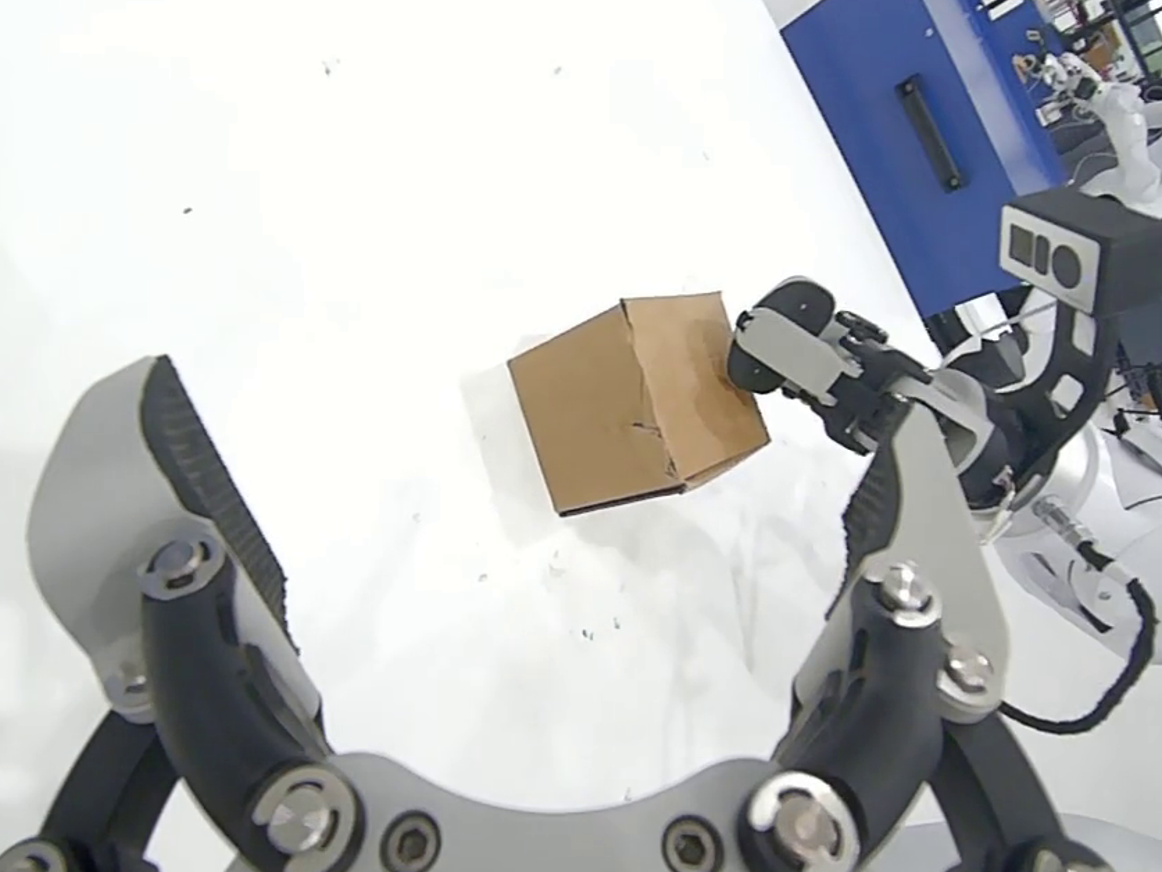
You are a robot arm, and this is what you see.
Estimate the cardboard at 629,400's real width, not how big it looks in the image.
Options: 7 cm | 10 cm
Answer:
10 cm
